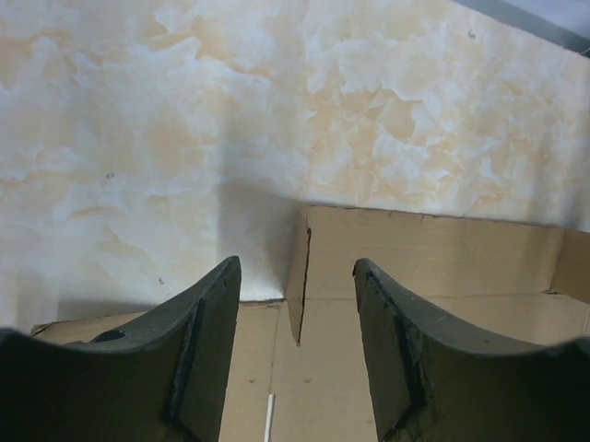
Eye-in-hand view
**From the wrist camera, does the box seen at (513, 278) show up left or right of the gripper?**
right

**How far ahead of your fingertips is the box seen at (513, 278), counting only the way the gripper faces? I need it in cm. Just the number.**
7.4

